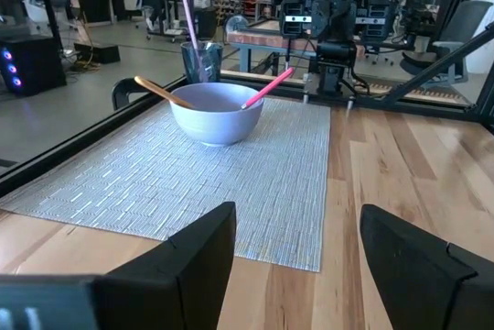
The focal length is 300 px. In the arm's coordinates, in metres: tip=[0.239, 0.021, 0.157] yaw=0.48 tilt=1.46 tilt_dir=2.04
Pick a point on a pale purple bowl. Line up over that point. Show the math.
Pale purple bowl: at (211, 124)
Going straight down, the gripper lands: below the image
Error right in the image ≈ -0.100 m
Error up in the image ≈ 0.326 m
Image right, in the arm's axes = (cos(yaw), sin(yaw)) = (cos(0.48), sin(0.48)) = (0.887, 0.462)
Image up, in the arm's axes = (-sin(yaw), cos(yaw)) = (-0.462, 0.887)
Move = error right * image right + error up * image up = -0.100 * (0.887, 0.462) + 0.326 * (-0.462, 0.887) = (-0.239, 0.243) m
Goal = tip + move = (0.239, 0.021) + (-0.239, 0.243) = (0.000, 0.264) m
Distance to move = sqrt((-0.239)^2 + 0.243^2) = 0.341 m
Lined up already (within 0.02 m)? 0.341 >= 0.02, so no
